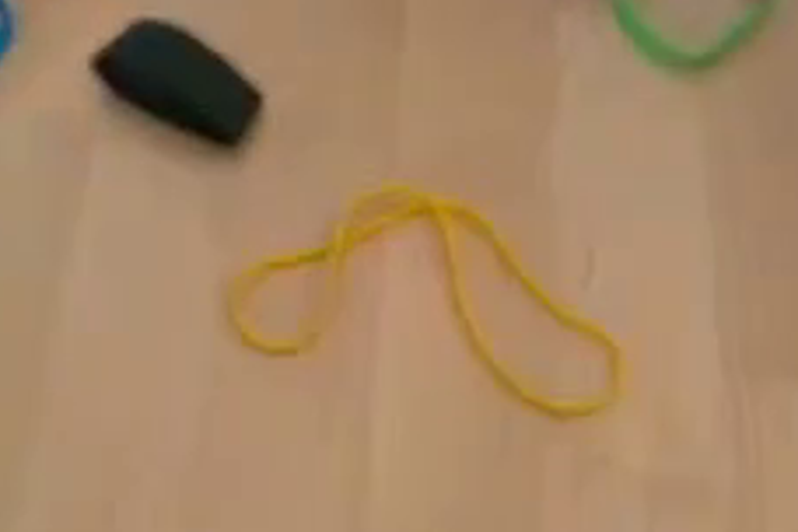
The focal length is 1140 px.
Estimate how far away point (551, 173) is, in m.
0.341
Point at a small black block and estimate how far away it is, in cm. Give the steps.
Pixel: (159, 68)
Endpoints: (116, 39), (250, 128)
Span in the image = √((250 - 116)² + (128 - 39)²) = 161 px
Physical span ≈ 5.0 cm
Distance from the camera = focal length · physical span / span in the image = 1140 · 5.0 / 161 = 35.4 cm
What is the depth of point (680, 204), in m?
0.334
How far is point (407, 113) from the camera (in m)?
0.353
